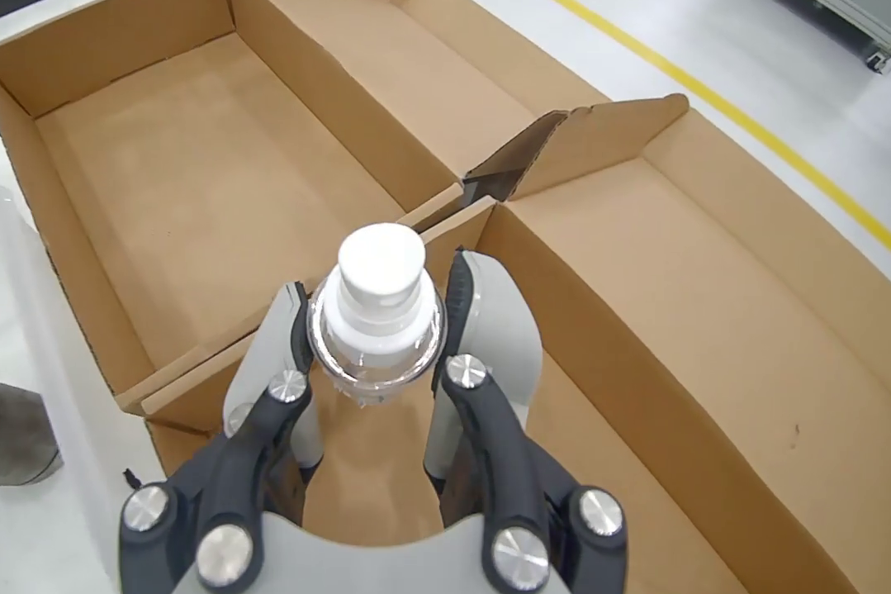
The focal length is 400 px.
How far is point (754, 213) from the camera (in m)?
0.299
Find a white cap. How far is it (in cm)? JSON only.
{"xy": [380, 292], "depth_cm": 8.5}
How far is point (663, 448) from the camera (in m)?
0.209
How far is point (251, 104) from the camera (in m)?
0.342
